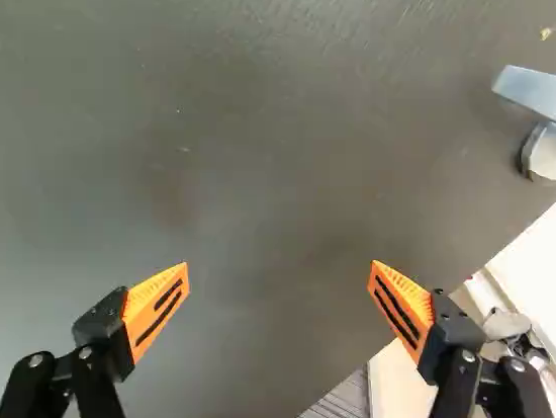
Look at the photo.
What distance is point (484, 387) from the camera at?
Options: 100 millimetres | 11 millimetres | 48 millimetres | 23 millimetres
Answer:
100 millimetres
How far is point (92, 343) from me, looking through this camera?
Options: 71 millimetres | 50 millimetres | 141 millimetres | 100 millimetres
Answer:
100 millimetres
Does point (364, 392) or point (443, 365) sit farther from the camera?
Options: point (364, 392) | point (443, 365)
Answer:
point (364, 392)
